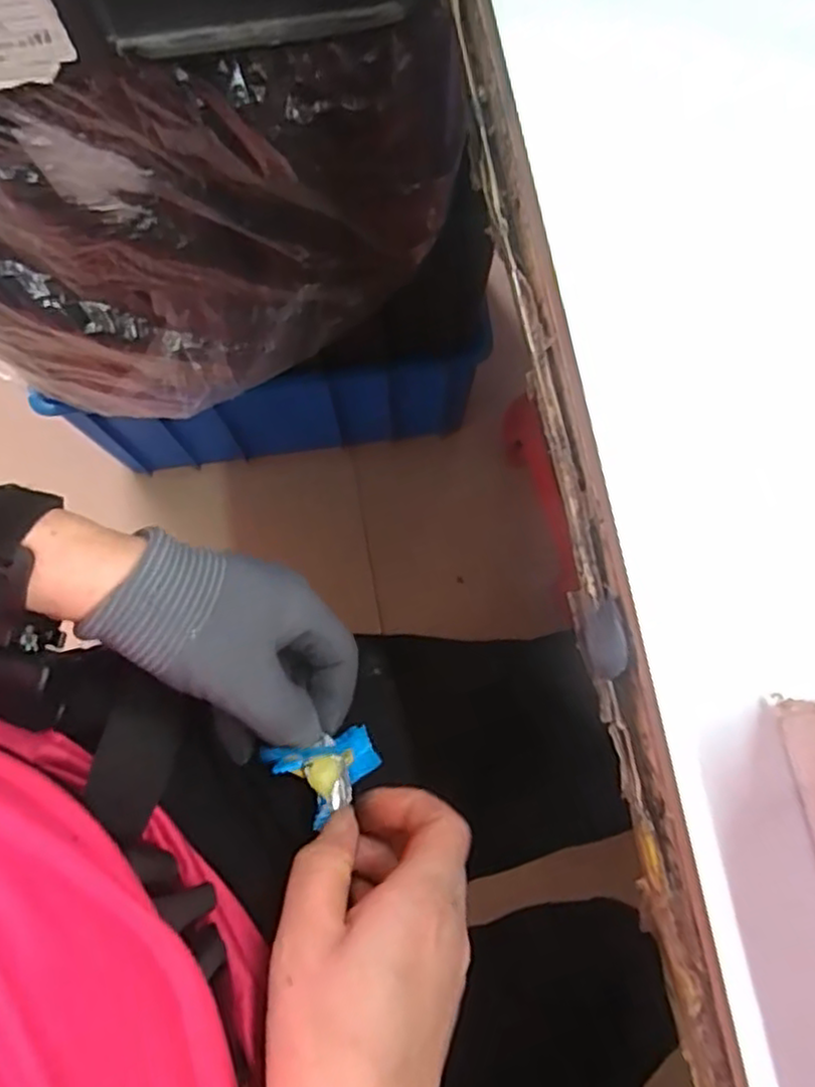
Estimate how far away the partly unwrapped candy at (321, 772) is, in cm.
31.1
